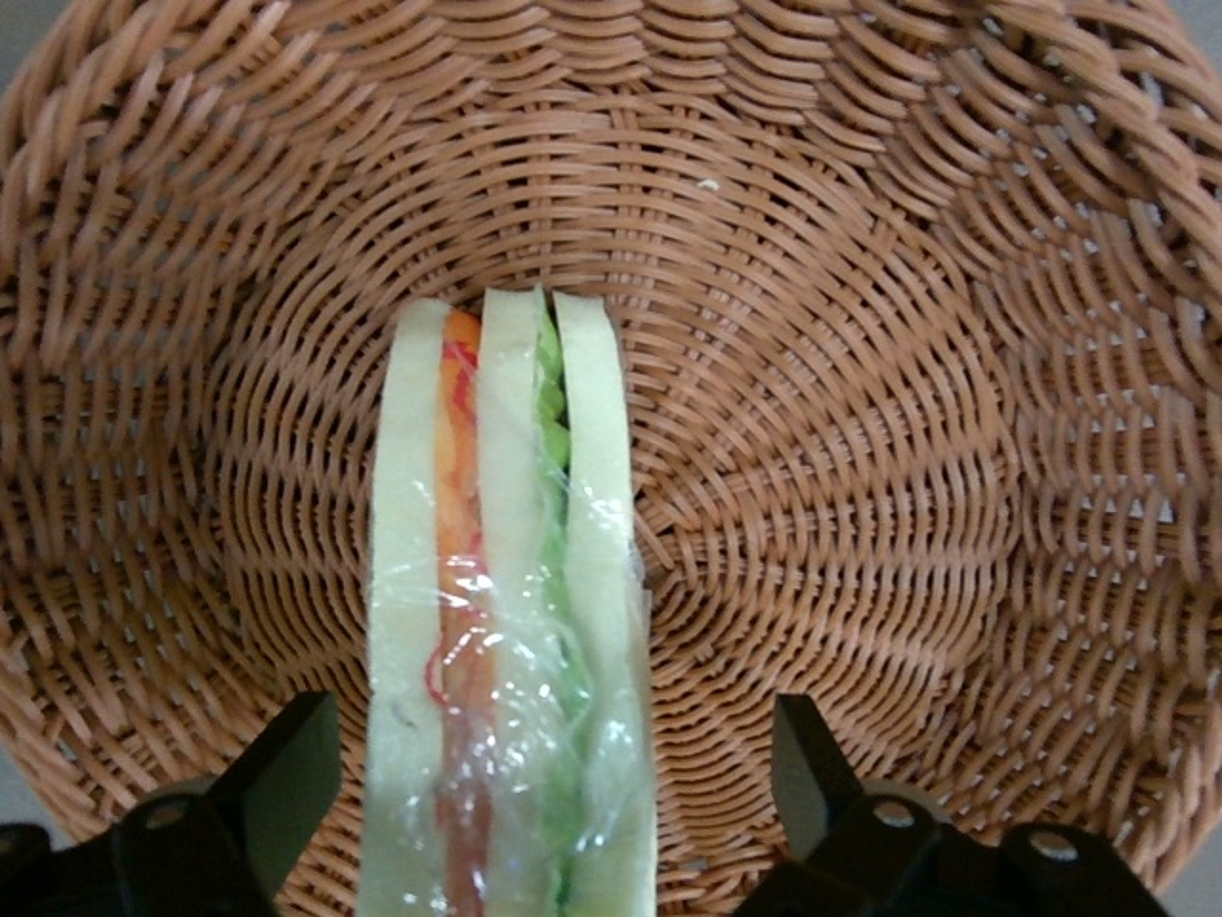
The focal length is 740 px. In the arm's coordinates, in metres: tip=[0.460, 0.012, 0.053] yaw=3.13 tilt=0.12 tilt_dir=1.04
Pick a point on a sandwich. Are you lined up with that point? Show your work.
Sandwich: pixel (506, 612)
Spot straight below the gripper: (561, 705)
Gap right in the picture ≈ -0.005 m
Gap up in the picture ≈ 0.036 m
Picture right, in the arm's axes = (cos(yaw), sin(yaw)) = (cos(3.13), sin(3.13)) = (-1.000, 0.012)
Picture up, in the arm's axes = (-sin(yaw), cos(yaw)) = (-0.012, -1.000)
Move = gap right × picture right + gap up × picture up = -0.005 × (-1.000, 0.012) + 0.036 × (-0.012, -1.000) = (0.005, -0.036) m
Goal = tip + move = (0.460, 0.012) + (0.005, -0.036) = (0.465, -0.024) m
Distance to move = √(0.005² + (-0.036)²) = 0.036 m
Lined up (within 0.02 m)? 0.036 ≥ 0.02, so no
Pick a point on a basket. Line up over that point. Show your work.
Basket: pixel (860, 383)
Spot straight below the gripper: (561, 705)
Gap right in the picture ≈ 0.069 m
Gap up in the picture ≈ 0.066 m
Picture right, in the arm's axes = (cos(yaw), sin(yaw)) = (cos(3.13), sin(3.13)) = (-1.000, 0.012)
Picture up, in the arm's axes = (-sin(yaw), cos(yaw)) = (-0.012, -1.000)
Move = gap right × picture right + gap up × picture up = 0.069 × (-1.000, 0.012) + 0.066 × (-0.012, -1.000) = (-0.070, -0.065) m
Goal = tip + move = (0.460, 0.012) + (-0.070, -0.065) = (0.390, -0.053) m
Distance to move = √((-0.070)² + (-0.065)²) = 0.096 m
Lined up before the move (within 0.02 m)? 0.096 ≥ 0.02, so no
